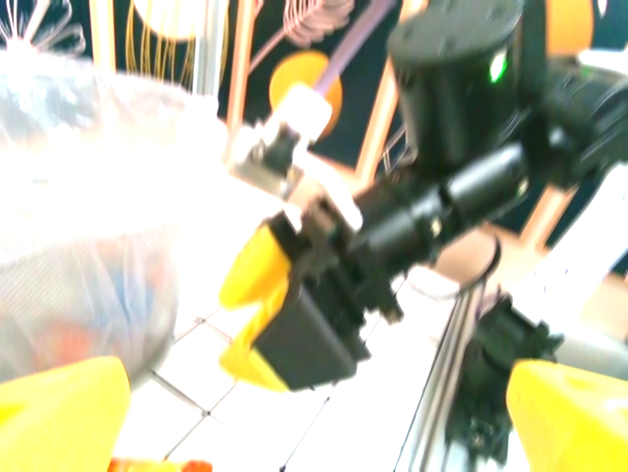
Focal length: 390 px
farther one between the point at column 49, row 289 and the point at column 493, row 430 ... point at column 493, row 430
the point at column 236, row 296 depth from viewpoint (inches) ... 11
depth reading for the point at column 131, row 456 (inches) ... 14
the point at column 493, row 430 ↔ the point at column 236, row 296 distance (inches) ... 15
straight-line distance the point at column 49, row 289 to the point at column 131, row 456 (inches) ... 7
